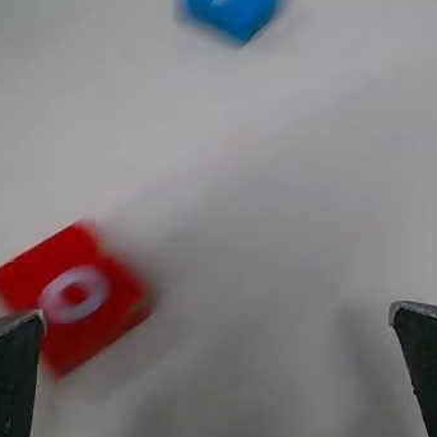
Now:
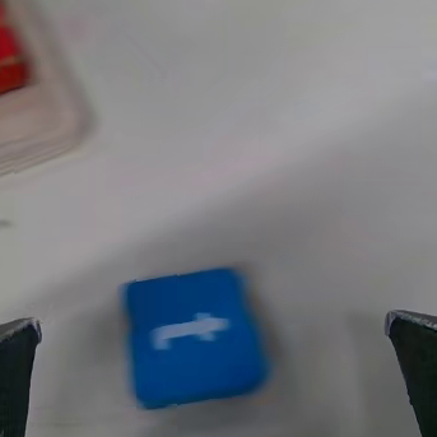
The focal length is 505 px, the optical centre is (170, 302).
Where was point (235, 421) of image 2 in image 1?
hidden
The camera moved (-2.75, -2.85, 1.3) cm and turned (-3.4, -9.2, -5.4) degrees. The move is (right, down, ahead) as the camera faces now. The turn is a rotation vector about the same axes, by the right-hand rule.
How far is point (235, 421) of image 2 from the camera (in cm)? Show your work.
Same point in image 1: hidden, so can't triangulate
Depth ~ 11.4 cm
